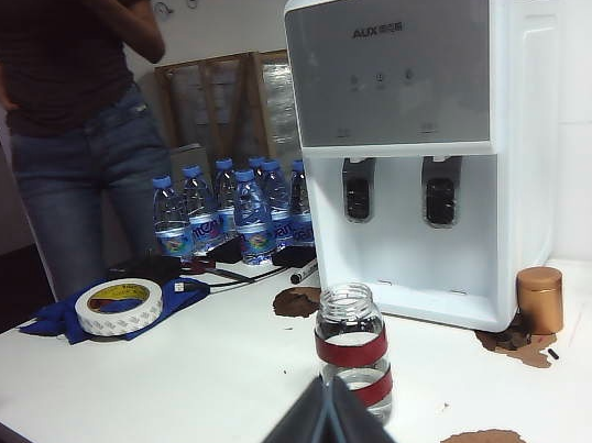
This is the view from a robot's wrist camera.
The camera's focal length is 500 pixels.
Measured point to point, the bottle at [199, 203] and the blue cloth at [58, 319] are 0.338 m apart.
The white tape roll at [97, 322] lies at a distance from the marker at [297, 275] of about 0.295 m.
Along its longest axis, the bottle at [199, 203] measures 0.167 m.
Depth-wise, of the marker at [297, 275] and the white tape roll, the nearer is the white tape roll.
